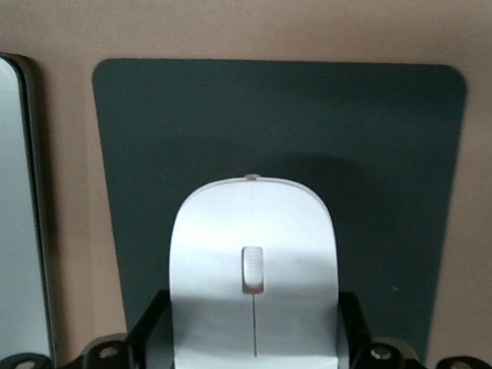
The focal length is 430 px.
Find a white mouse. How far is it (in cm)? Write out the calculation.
Location: (253, 262)
Opposite edges: (171, 300), (337, 300)
Size in the image = 337 - 171 = 166 px
Actual size ~ 5.5 cm
Distance = focal length * actual size / size in the image = 430 * 5.5 / 166 = 14.2 cm
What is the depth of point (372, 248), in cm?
20.2
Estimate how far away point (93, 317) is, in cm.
23.6
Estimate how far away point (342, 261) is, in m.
0.206
